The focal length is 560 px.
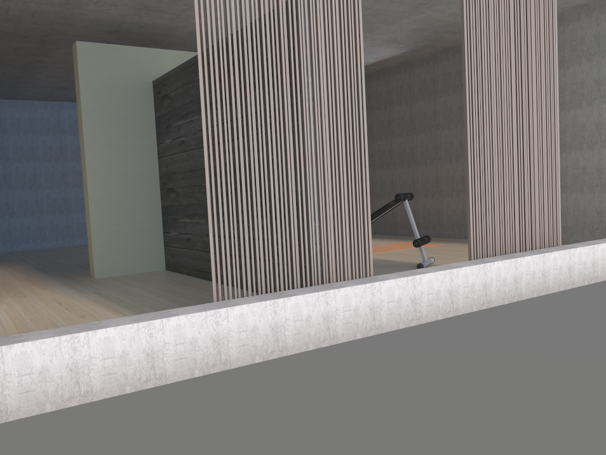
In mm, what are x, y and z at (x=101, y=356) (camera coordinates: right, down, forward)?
(-884, 568, 2463)

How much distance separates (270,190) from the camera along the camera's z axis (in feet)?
10.4

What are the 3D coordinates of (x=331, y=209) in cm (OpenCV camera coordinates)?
(17, -11, 339)

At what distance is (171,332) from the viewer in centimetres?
264

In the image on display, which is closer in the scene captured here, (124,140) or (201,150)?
(201,150)

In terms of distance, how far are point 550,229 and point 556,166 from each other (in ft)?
1.70

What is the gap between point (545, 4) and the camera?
4.51 metres

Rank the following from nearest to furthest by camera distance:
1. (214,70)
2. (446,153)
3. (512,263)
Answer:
(512,263) < (214,70) < (446,153)

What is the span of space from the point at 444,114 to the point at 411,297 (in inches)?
218

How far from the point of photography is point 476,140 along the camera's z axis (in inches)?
161

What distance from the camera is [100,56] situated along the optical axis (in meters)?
6.03

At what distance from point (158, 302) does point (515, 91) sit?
3.22 meters

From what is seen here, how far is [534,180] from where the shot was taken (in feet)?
14.7

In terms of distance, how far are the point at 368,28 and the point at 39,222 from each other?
7187 millimetres

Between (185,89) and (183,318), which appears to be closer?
(183,318)

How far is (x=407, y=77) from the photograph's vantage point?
353 inches

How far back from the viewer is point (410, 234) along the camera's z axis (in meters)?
9.19

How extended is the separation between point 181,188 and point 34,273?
240cm

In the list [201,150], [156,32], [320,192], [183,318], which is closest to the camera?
[183,318]

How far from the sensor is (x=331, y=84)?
339 cm

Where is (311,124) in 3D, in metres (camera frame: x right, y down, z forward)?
(0.05, -0.60, 3.30)

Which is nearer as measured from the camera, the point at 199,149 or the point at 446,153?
the point at 199,149

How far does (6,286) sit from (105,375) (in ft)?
13.2
